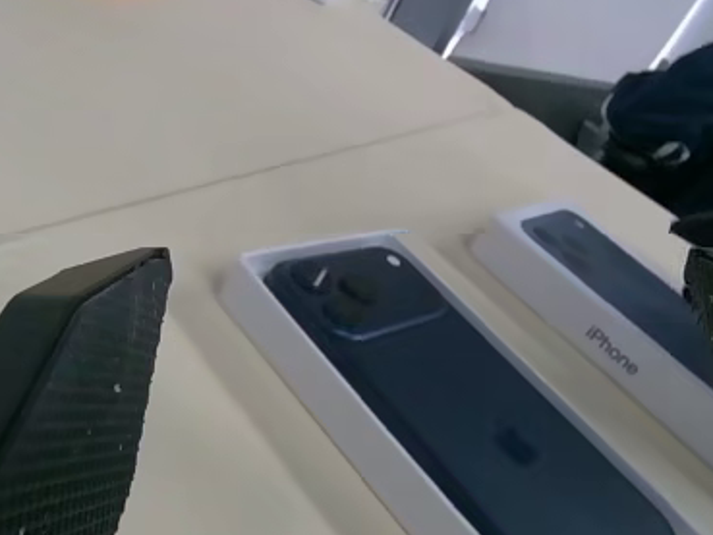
How far is the point at (313, 290) from where the picture was taken? No need to be exact.
0.27 m

Need depth of the point at (4, 337) from the camera. No need to be exact.
0.07 m

Kindly provide the distance between the point at (652, 420) and the point at (391, 396). No need to be exact.
0.17 m

